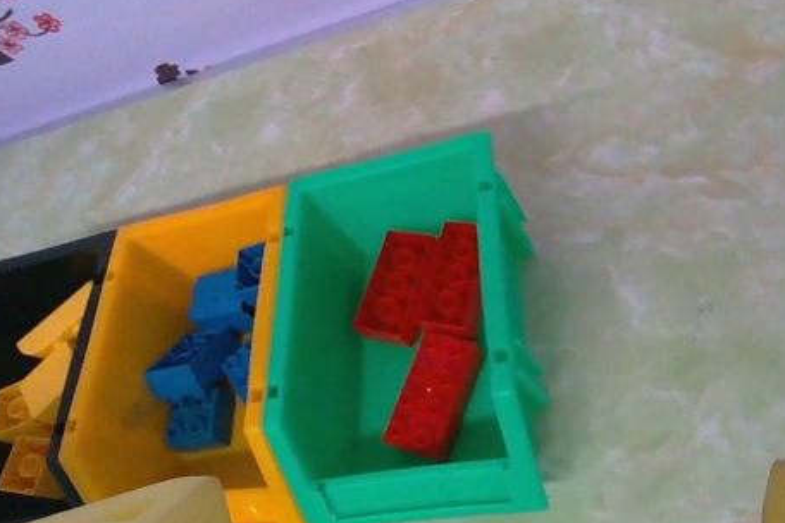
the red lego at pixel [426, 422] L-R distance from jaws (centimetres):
3.0 left
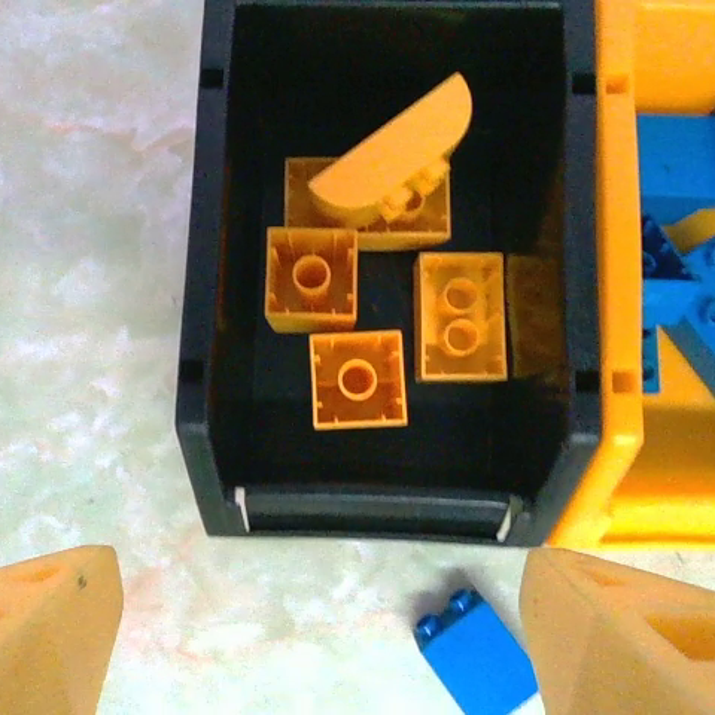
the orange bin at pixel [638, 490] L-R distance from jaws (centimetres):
10.7 right
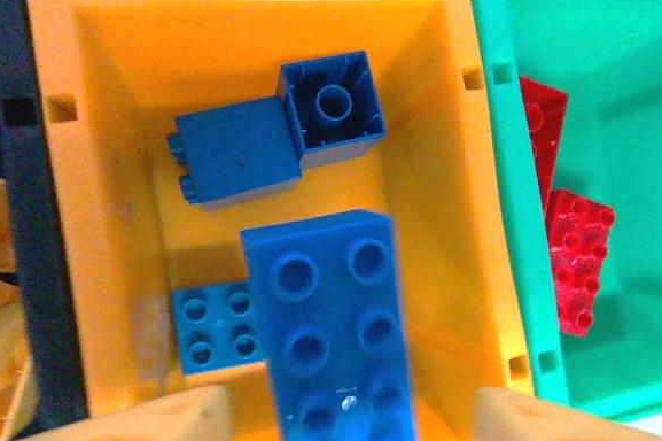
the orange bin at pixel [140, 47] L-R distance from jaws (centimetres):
6.4 left
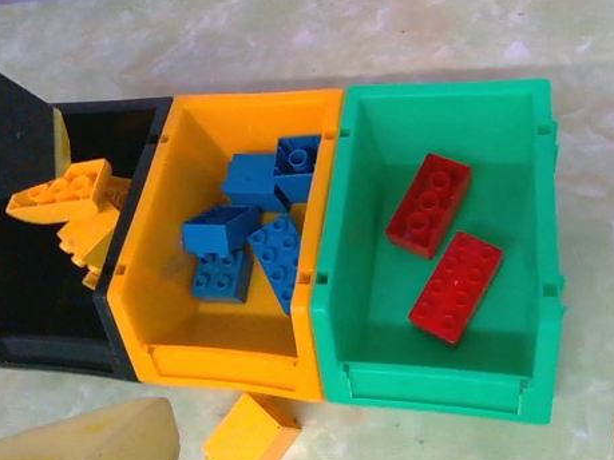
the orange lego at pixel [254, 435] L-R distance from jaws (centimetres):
7.5 left
